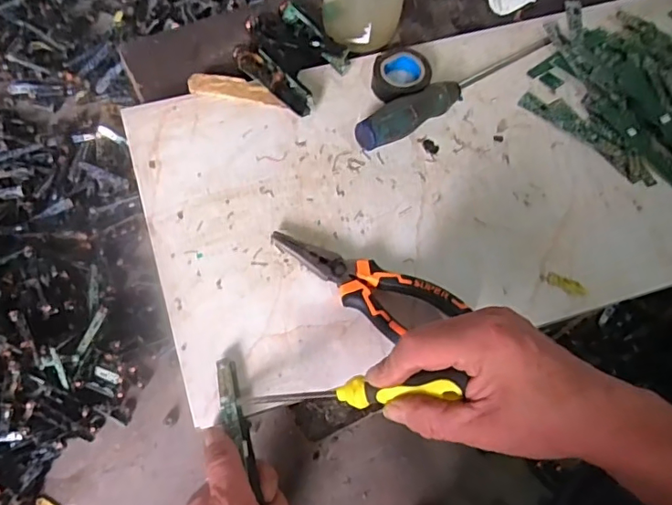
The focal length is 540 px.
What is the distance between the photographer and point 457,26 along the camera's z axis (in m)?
0.57

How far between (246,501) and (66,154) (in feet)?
2.70

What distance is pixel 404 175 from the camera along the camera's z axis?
1.544 feet

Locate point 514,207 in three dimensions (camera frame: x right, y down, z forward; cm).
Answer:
(14.8, -3.5, 46.6)

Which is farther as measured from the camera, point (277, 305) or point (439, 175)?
point (439, 175)

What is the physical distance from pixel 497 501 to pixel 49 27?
1158 millimetres

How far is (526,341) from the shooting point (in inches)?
10.98

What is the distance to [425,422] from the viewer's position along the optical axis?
293 mm

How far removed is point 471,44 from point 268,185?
0.26 metres

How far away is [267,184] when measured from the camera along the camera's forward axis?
0.45 m

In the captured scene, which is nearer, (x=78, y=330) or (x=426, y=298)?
(x=426, y=298)

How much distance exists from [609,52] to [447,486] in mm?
579

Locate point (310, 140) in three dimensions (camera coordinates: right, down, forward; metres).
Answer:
(-0.023, -0.096, 0.478)

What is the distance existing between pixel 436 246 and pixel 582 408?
0.20 meters

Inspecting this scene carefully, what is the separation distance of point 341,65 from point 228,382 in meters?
0.31

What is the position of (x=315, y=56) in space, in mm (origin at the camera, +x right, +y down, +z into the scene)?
(-20, -178, 515)

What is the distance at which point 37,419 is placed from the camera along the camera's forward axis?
0.70m

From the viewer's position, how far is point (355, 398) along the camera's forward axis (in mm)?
315

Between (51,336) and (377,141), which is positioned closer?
(377,141)

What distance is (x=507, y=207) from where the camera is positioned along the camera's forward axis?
0.47 meters

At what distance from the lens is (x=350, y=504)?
737 mm

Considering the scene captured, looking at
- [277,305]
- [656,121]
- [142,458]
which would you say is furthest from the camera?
[142,458]

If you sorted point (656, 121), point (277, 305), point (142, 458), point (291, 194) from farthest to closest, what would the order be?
point (142, 458), point (656, 121), point (291, 194), point (277, 305)
